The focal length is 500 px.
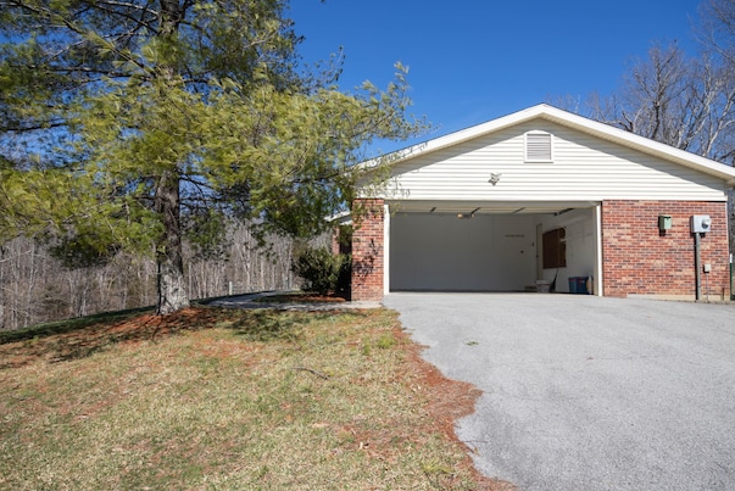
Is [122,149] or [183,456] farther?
[122,149]

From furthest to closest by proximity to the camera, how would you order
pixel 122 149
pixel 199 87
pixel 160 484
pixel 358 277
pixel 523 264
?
pixel 523 264, pixel 358 277, pixel 199 87, pixel 122 149, pixel 160 484

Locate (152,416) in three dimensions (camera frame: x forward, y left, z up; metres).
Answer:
(5.06, 2.15, -1.71)

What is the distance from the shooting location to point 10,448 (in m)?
4.57

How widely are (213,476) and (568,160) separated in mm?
10862

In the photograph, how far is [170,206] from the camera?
8751 millimetres

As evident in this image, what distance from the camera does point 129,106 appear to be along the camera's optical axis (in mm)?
6407

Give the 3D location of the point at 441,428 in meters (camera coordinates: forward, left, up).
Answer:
(4.10, -0.61, -1.49)

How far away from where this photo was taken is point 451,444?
3.82m

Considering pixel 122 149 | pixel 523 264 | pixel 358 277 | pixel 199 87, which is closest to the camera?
pixel 122 149

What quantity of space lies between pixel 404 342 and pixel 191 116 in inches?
159

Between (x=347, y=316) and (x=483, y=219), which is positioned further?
(x=483, y=219)

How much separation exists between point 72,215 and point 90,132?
106 centimetres

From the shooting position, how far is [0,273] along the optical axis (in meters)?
29.0

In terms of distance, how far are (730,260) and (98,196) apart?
13.1 meters

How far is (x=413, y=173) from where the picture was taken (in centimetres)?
1185

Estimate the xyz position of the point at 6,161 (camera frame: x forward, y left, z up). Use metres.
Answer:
(7.26, 5.13, 1.19)

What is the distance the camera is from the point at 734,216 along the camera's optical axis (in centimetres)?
3157

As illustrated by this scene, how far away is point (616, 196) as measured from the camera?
11.9 metres

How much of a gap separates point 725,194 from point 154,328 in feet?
42.8

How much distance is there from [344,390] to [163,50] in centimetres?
497

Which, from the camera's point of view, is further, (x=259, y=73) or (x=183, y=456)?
(x=259, y=73)

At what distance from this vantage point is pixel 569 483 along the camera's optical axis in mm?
3172
